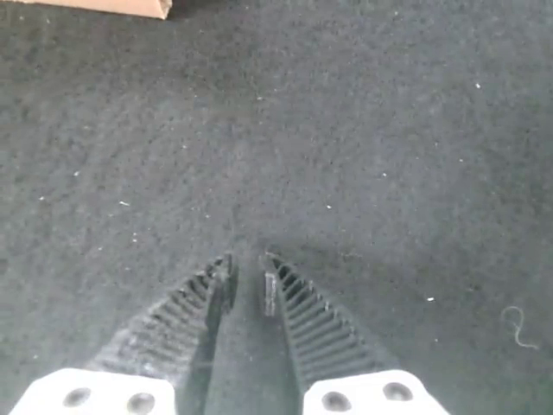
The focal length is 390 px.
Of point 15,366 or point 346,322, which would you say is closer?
point 346,322

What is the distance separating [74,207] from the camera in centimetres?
13.7

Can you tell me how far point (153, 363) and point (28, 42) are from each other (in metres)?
0.132

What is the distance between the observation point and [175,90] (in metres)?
0.147

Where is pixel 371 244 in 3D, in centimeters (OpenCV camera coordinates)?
(3.5, 1.5, 13.7)

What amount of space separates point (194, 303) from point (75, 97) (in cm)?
9.0

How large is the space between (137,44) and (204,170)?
0.056 meters

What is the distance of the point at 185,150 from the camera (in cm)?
14.1

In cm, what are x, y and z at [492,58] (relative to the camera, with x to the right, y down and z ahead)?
(8.5, -5.5, 15.1)

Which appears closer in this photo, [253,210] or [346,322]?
[346,322]

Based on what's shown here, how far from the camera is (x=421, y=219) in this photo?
13.9cm

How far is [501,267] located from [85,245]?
144 mm

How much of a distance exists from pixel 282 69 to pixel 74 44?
79 millimetres

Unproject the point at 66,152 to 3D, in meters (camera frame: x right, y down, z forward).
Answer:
(-0.072, -0.018, 0.139)

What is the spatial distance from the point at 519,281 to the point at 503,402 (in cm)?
4.1

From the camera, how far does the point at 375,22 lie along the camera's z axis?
0.502 ft

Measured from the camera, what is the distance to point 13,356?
131mm

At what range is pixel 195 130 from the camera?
142 millimetres

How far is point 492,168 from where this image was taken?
5.76 inches

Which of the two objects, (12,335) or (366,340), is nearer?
(366,340)

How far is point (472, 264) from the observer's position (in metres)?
0.137
